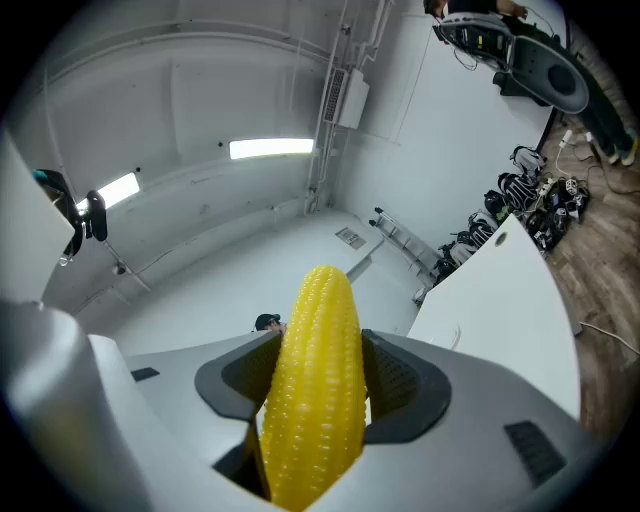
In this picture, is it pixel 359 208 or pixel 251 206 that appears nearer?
pixel 251 206

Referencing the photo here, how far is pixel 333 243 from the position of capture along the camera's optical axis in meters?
2.68

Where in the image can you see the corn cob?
(319, 400)

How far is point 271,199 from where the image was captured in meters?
2.47

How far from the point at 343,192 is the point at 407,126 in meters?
1.80

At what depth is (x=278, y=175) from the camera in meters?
2.33

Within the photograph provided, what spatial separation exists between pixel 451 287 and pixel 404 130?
259.9cm

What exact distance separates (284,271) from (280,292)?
1.097 ft

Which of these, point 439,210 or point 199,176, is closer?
point 199,176

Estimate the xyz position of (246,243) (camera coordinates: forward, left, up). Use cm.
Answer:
(234.5, 122.9, 21.2)

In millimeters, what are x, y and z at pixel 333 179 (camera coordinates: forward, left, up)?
(3136, -277, 1706)

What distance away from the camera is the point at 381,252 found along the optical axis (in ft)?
9.33

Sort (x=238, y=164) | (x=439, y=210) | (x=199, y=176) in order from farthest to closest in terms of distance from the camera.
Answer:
(x=439, y=210) → (x=238, y=164) → (x=199, y=176)

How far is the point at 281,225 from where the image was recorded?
275.2 cm

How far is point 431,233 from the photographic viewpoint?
2320 millimetres

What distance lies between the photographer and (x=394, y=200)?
2540mm

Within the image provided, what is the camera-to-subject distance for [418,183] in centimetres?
211.5

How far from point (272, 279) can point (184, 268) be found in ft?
4.65
